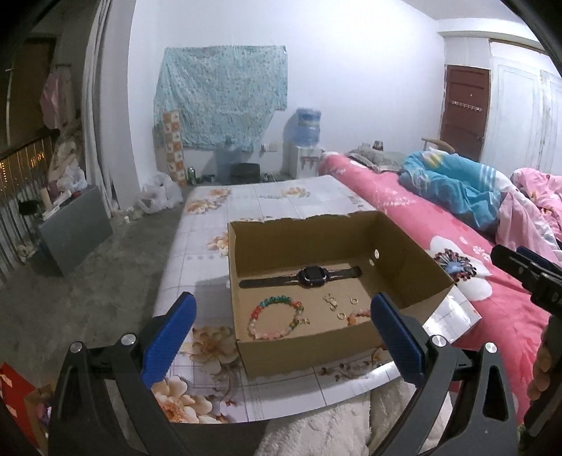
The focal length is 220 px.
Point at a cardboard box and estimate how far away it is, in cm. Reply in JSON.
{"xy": [274, 247], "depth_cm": 38.9}
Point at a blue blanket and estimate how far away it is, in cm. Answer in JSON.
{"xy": [455, 182], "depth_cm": 58.9}
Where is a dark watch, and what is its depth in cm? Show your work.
Position in the image: (313, 276)
Opposite edges: (240, 281), (362, 273)
Apparent span = √((362 - 240)² + (281 - 273)²) = 122 px
Actual span ≈ 23.5 cm
Distance = focal length · actual span / apparent span = 220 · 23.5 / 122 = 42.4 cm
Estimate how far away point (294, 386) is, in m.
0.233
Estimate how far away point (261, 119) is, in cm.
192.0
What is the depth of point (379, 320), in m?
0.095
